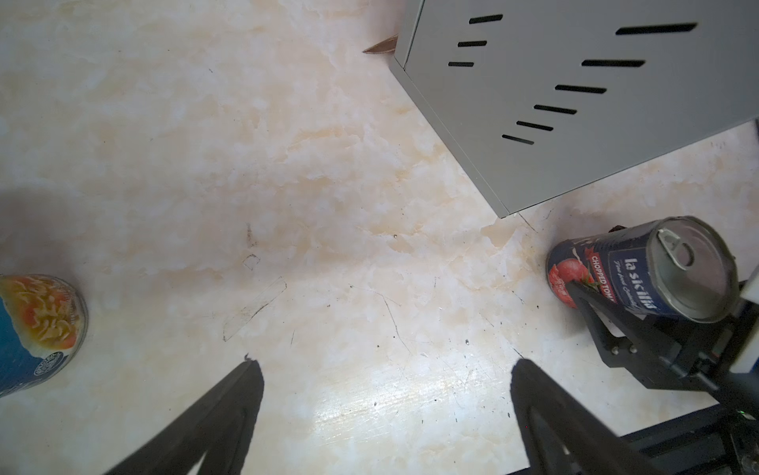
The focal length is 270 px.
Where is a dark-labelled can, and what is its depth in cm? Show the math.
Location: (660, 266)
Edges: (637, 313), (648, 223)
Apparent size = √((648 - 637)² + (313 - 223)²) = 91 px
True size ≈ 6.8 cm
Depth = focal length × true size / apparent size = 270 × 6.8 / 91 = 20.2 cm
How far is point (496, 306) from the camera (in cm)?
28.3
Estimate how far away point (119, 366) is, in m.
0.225
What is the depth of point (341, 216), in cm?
27.5
